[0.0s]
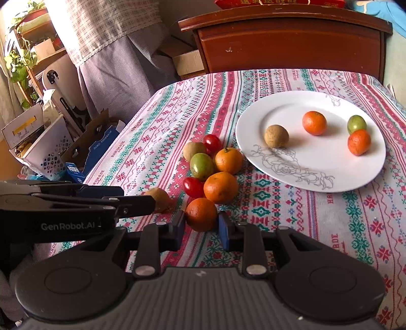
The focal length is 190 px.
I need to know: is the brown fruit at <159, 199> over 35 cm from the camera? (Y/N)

N

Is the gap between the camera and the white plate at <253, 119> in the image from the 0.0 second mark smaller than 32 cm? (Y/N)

Y

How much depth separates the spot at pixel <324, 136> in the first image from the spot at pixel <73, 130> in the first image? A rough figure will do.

By about 48 cm.

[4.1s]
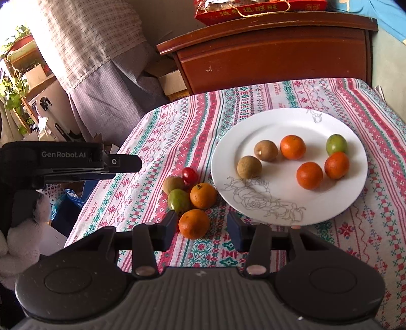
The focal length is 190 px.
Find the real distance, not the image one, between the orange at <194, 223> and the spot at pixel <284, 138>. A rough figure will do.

approx 14 cm

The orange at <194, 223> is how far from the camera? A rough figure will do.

Roughly 18 cm from the viewpoint.

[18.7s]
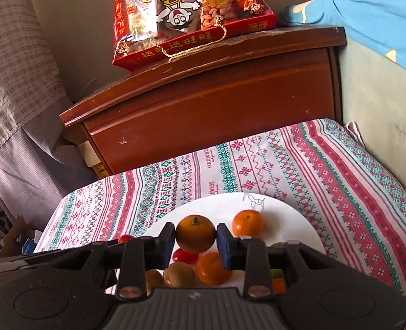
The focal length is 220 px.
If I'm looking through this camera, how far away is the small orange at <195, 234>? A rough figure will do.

I'd estimate 13 cm.

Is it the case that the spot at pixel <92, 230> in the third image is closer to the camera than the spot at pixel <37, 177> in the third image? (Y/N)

Y

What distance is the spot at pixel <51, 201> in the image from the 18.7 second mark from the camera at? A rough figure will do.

I'd say 50 cm.

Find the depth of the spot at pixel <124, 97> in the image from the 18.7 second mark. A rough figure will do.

About 31 cm from the camera.

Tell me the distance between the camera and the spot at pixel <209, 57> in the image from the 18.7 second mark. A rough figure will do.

That's 27 cm.

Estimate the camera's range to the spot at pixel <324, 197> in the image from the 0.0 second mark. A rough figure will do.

Somewhere near 15 cm.

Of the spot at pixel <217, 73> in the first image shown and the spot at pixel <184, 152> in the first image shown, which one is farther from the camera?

My answer is the spot at pixel <217, 73> in the first image shown.

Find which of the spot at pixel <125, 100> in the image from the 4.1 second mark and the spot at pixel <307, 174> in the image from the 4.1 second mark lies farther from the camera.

The spot at pixel <125, 100> in the image from the 4.1 second mark.

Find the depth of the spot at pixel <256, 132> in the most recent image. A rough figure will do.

35 cm or so.

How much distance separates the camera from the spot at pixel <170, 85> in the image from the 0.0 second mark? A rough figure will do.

Depth: 43 cm.

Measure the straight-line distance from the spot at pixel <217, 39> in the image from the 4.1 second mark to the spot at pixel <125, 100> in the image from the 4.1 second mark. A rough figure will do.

Close to 36 cm.

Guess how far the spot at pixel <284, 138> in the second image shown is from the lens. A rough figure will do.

21 cm, roughly.

